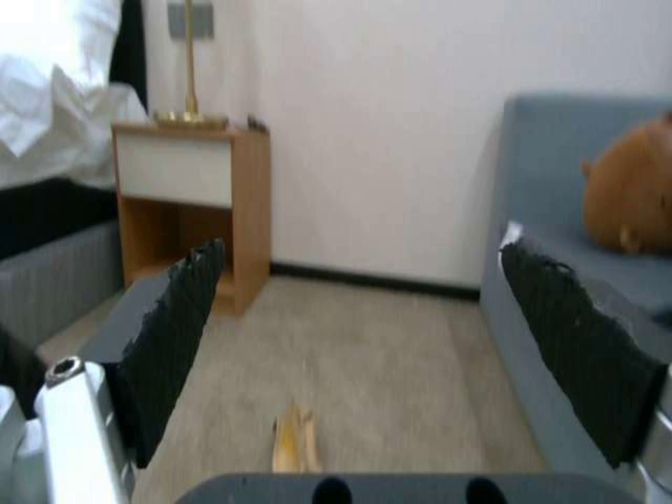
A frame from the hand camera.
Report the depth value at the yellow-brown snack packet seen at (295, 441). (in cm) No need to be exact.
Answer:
Around 64 centimetres
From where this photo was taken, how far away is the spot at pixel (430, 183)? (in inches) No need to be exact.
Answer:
Around 49 inches
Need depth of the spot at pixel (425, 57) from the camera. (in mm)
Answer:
Around 1174 millimetres
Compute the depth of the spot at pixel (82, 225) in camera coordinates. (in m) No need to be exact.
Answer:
Around 1.03 metres
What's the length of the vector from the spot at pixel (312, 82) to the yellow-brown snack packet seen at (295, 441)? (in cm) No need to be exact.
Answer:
Around 96 centimetres
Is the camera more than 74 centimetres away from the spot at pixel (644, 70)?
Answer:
Yes
